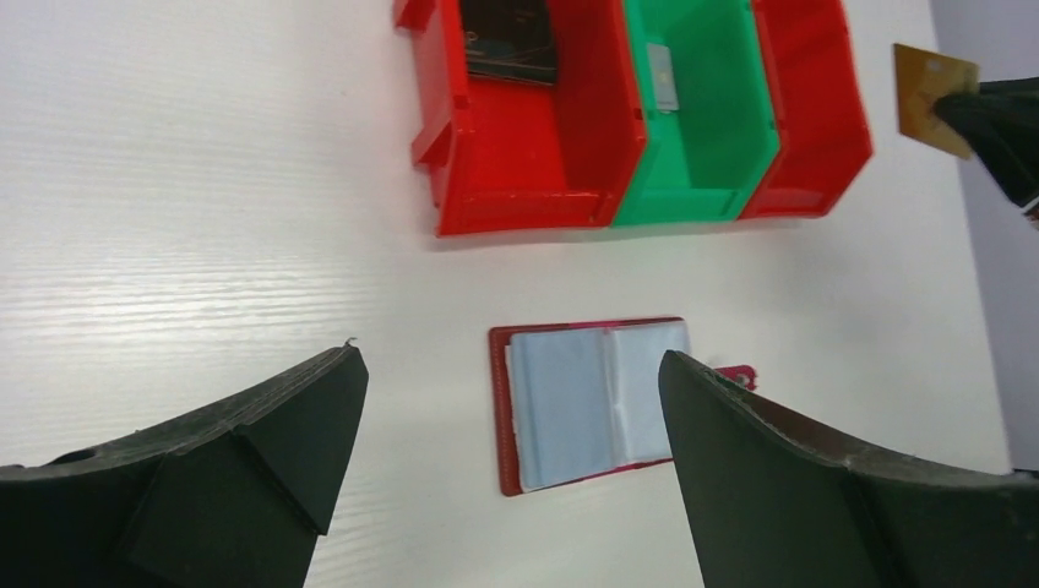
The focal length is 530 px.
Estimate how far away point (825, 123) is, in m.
0.449
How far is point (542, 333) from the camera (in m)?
0.346
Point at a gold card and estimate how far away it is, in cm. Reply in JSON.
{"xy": [933, 74], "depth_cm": 32.6}
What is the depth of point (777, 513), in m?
0.078
